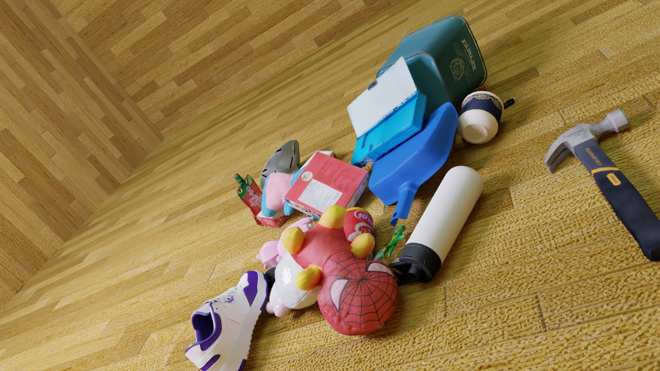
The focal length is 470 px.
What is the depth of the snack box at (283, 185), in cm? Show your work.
Edge pixels: (311, 157), (259, 223)
Physical size parallel to the image plane ≈ 23.0 cm
Apparent size = √((311 - 259)² + (223 - 157)²) = 84 px
Distance = focal length × physical size / apparent size = 470 × 23.0 / 84 = 128.7 cm
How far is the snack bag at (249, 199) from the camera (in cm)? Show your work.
Edge pixels: (235, 173), (262, 225)
Physical size parallel to the image plane ≈ 15.5 cm
Apparent size = √((262 - 235)² + (225 - 173)²) = 59 px
Distance = focal length × physical size / apparent size = 470 × 15.5 / 59 = 123.5 cm
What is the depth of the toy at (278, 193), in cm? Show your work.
Edge pixels: (305, 164), (264, 216)
Physical size parallel to the image plane ≈ 16.7 cm
Apparent size = √((305 - 264)² + (216 - 164)²) = 66 px
Distance = focal length × physical size / apparent size = 470 × 16.7 / 66 = 118.9 cm
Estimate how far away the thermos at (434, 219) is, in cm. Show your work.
Edge pixels: (472, 168), (400, 284)
Physical size parallel to the image plane ≈ 23.1 cm
Apparent size = √((472 - 400)² + (284 - 168)²) = 137 px
Distance = focal length × physical size / apparent size = 470 × 23.1 / 137 = 79.2 cm
